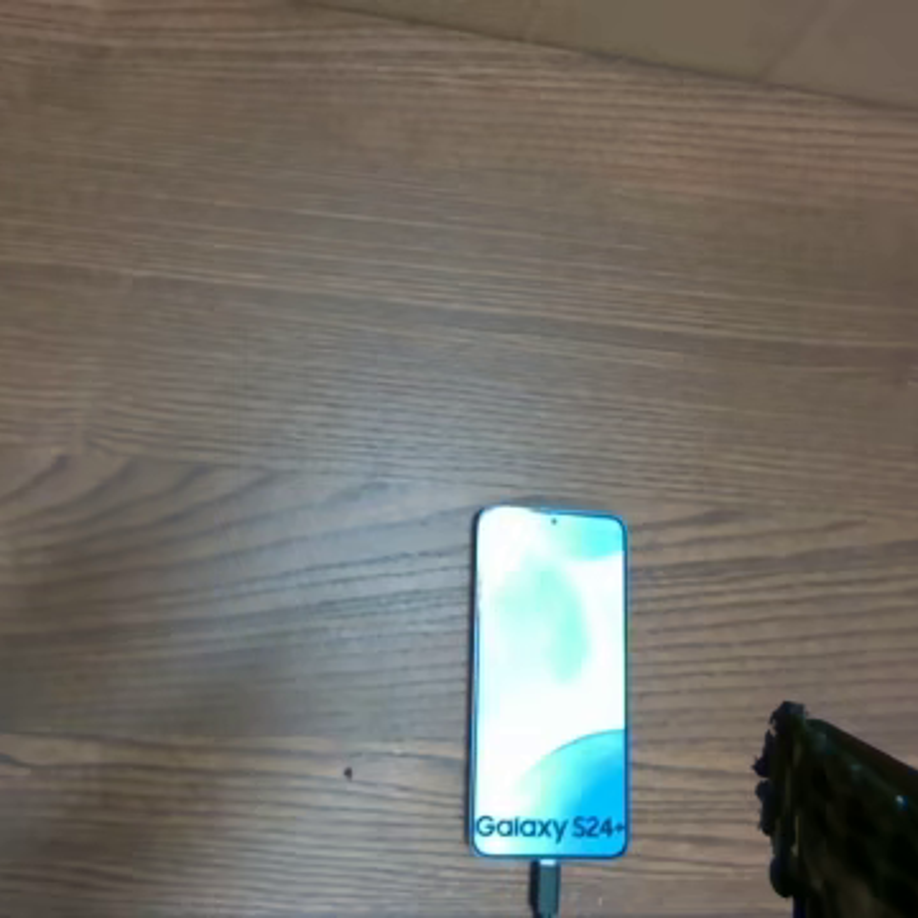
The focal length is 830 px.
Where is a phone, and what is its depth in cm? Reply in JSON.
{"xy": [549, 789], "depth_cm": 37.3}
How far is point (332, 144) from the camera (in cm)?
42.6
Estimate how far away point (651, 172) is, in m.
0.457
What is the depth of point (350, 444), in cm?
39.7
